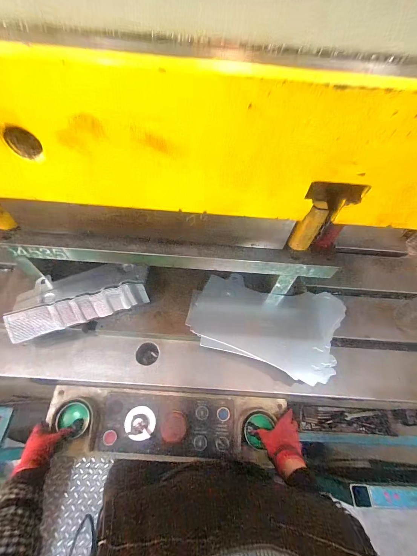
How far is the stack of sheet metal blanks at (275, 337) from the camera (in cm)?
59.5
